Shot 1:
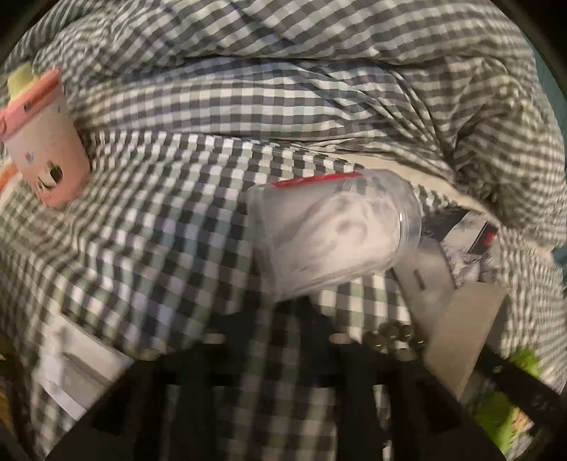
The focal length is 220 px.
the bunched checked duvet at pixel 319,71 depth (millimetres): 160
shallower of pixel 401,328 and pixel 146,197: pixel 401,328
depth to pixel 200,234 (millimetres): 139
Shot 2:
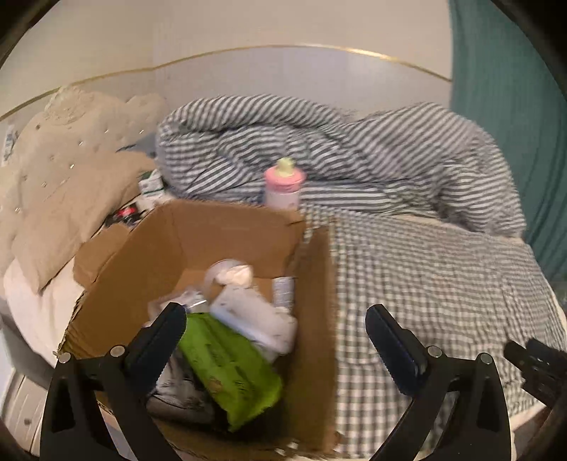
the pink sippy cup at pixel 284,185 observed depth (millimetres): 431
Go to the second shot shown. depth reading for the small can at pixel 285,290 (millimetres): 358
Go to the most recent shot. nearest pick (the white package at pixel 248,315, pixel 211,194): white package at pixel 248,315
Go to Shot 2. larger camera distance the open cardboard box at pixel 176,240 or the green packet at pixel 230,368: open cardboard box
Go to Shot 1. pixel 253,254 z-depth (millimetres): 136
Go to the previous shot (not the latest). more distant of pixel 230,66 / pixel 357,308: pixel 230,66
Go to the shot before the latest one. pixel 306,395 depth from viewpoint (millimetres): 97
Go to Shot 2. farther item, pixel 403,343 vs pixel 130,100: pixel 130,100
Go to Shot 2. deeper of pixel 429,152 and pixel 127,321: pixel 429,152
